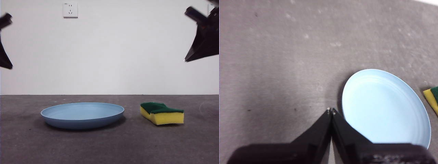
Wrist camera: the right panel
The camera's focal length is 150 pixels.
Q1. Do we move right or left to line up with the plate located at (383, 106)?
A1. Right.

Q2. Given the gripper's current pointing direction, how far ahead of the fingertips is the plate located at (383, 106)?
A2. ~19.1 centimetres.

